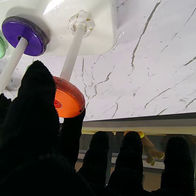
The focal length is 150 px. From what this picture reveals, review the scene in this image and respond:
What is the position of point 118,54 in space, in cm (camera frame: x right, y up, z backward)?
(3.3, 6.9, -24.2)

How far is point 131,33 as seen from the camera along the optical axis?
20.6cm

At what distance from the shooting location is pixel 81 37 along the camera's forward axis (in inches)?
6.32

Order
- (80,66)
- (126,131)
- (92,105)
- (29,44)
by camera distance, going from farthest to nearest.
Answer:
(126,131) > (92,105) > (80,66) > (29,44)

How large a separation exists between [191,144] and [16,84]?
0.615m

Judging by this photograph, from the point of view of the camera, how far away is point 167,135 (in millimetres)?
615

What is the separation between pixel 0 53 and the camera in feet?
0.689

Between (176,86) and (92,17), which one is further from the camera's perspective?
(176,86)

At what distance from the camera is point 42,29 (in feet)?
0.586

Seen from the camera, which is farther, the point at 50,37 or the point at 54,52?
the point at 54,52

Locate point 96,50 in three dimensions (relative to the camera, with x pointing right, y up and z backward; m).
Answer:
(-0.003, 0.061, -0.195)

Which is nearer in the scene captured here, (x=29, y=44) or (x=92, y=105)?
(x=29, y=44)

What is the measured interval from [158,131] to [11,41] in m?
0.597

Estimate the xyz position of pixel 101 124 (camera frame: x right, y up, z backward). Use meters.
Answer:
(0.017, -0.133, -0.751)

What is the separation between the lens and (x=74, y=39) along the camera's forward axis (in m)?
0.157

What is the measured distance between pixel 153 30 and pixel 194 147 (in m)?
0.512

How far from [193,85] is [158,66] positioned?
0.263ft

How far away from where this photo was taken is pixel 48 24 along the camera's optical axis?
0.563ft

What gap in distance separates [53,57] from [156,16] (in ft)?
0.595

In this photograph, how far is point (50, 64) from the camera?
29.3 centimetres

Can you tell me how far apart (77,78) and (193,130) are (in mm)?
488

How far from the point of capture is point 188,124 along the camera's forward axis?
57.7 centimetres

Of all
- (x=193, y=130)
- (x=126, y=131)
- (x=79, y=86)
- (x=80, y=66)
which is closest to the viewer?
(x=80, y=66)
